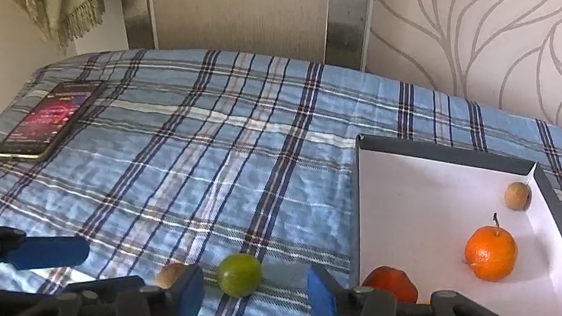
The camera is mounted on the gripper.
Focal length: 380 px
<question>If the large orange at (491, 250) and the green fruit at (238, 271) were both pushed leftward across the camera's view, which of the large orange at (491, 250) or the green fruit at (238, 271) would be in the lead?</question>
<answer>the green fruit</answer>
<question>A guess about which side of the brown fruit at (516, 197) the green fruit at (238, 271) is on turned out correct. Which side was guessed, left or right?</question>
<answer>left</answer>
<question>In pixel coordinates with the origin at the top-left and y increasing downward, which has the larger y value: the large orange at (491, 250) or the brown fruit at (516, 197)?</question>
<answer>the large orange</answer>
